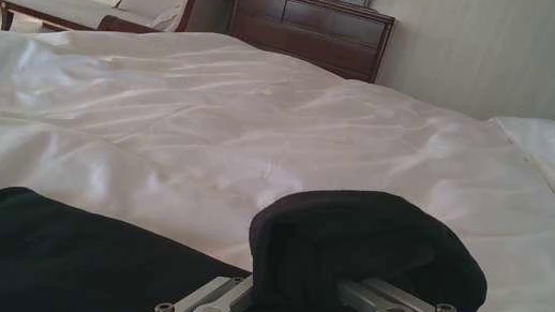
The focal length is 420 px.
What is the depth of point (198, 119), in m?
0.633
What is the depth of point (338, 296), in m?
0.158
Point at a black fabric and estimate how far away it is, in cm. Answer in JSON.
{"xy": [46, 287], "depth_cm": 26.5}
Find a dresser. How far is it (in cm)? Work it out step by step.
Pixel: (336, 35)
Opposite edges: (232, 11), (384, 50)
Size in pixels = sqrt((384 - 232)^2 + (50 - 11)^2) = 157 px
Physical size: about 112.0 cm
Distance from the camera = focal length * physical size / size in pixels = 420 * 112.0 / 157 = 299.6 cm
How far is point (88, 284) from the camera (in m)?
0.276
